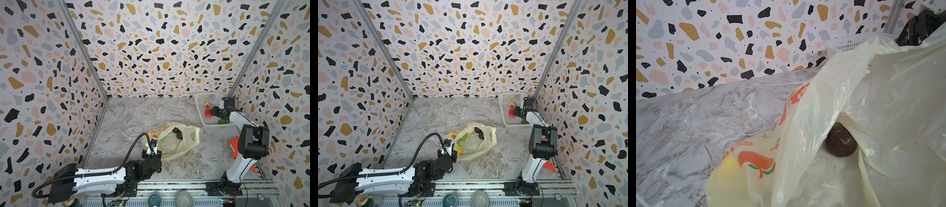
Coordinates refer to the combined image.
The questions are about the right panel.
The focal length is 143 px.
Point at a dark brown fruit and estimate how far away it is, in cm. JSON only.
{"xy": [841, 143], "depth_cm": 28.2}
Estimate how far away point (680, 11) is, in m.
0.46
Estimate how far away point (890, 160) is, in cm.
24.7
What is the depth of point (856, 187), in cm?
26.4
